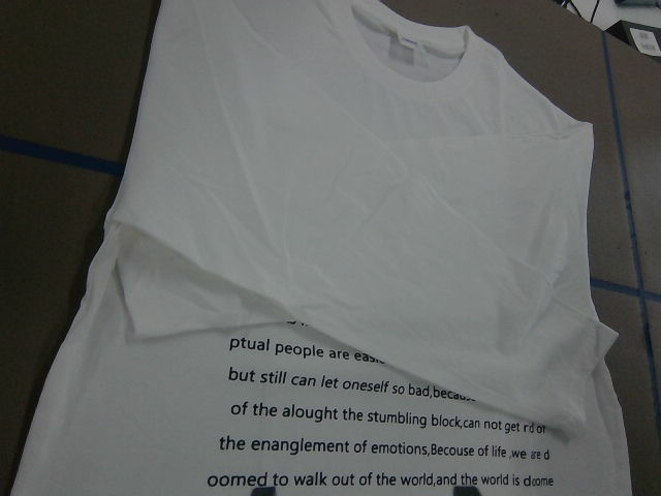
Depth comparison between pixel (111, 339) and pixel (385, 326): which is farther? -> Pixel (385, 326).
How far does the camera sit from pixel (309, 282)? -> 37.2 cm.
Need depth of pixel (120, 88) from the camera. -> 34.3 cm.
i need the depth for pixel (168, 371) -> 31.1 cm.
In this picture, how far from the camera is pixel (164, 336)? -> 31.5 cm.
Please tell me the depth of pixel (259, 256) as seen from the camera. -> 35.8 cm.
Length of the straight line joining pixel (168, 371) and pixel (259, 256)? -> 10.2 cm.
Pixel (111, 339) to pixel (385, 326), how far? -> 20.6 cm.
